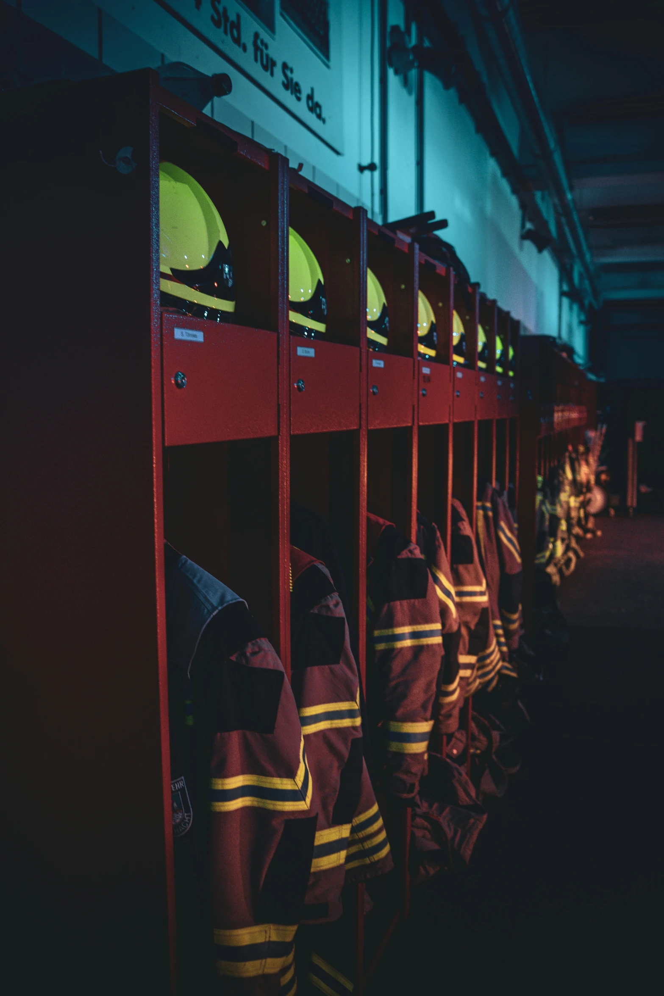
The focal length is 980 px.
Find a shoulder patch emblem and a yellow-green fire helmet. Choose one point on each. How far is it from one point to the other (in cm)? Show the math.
Shoulder patch emblem: at (180, 808), depth ≈ 162.7 cm
Yellow-green fire helmet: at (191, 248), depth ≈ 165.3 cm
Gap across the image ≈ 93.6 cm
Depth gap = 165.3 - 162.7 = 2.6 cm
Straight-line distance = sqrt(gap across the image^2 + depth gap^2) = sqrt(93.6^2 + 2.6^2) = 93.6 cm
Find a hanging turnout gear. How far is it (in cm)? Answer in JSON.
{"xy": [332, 741], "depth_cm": 195.7}
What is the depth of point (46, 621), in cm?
158.3
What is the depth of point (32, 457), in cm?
156.5
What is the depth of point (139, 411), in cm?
148.1
